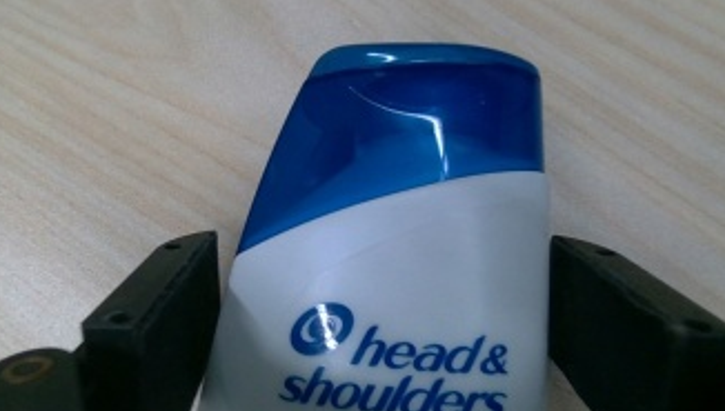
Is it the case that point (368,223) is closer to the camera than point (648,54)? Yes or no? yes
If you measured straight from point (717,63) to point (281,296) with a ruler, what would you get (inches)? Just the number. 4.5
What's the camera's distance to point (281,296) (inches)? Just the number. 2.8
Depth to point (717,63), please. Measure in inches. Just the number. 4.7
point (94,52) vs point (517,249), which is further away point (94,52)
